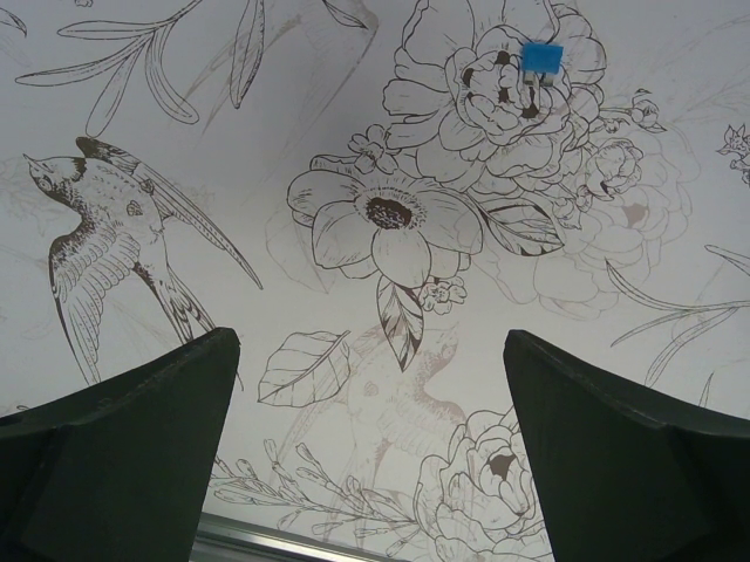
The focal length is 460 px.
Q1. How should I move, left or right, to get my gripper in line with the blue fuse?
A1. right

